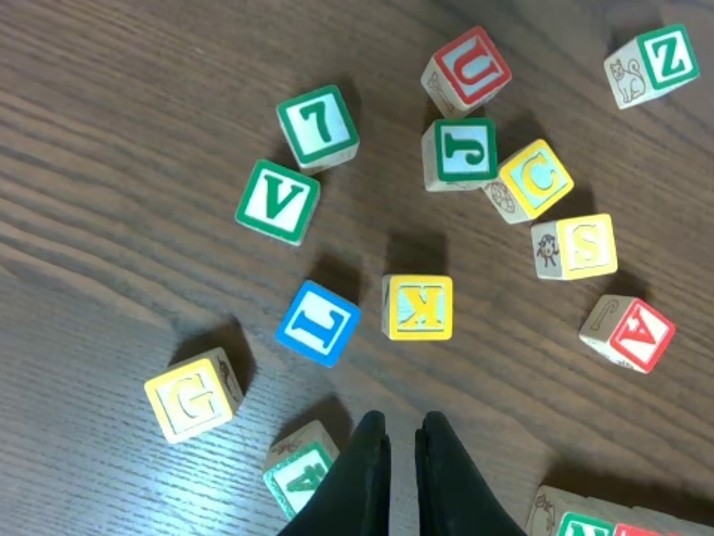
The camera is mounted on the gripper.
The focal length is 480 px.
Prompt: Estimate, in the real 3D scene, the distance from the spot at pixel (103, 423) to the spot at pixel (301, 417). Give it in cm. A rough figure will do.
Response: 9 centimetres

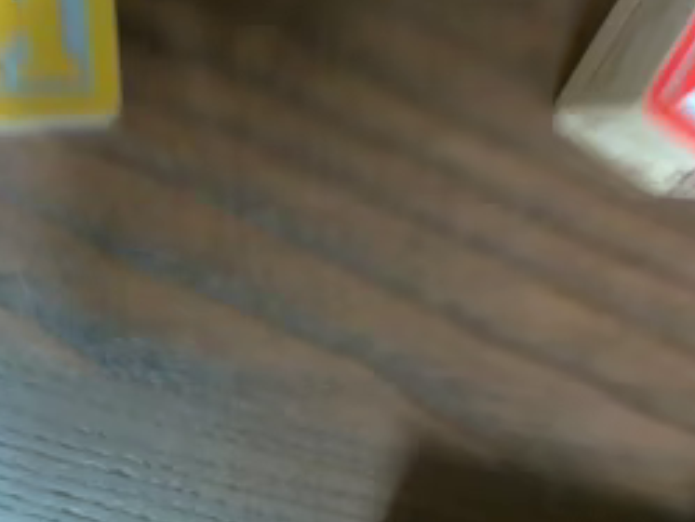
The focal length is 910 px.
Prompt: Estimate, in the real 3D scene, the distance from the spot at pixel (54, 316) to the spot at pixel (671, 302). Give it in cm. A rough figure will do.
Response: 12 centimetres

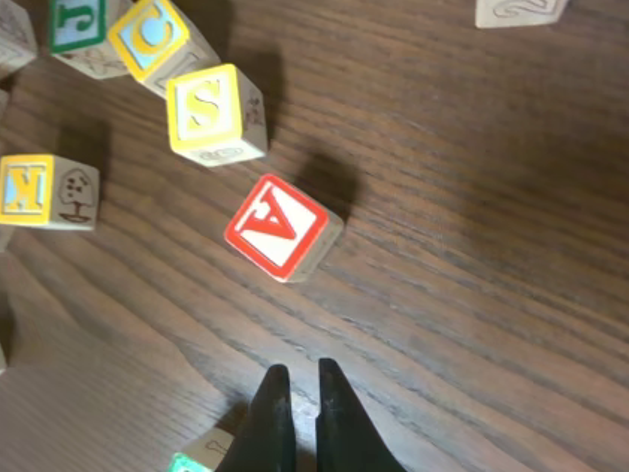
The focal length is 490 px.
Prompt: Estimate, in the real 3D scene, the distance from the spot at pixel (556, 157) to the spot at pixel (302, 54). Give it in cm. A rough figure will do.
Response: 11 centimetres

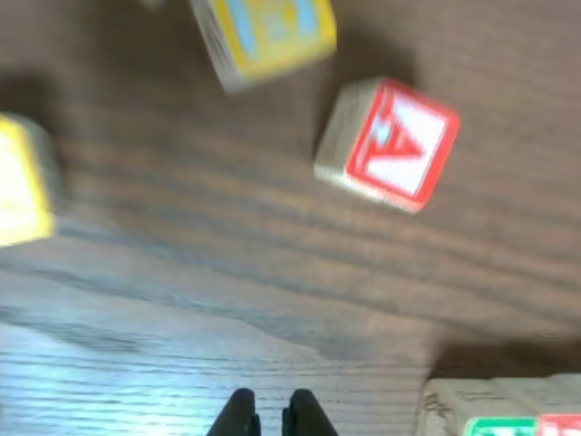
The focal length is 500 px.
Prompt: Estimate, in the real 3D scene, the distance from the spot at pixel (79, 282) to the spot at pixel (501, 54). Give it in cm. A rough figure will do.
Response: 17 centimetres

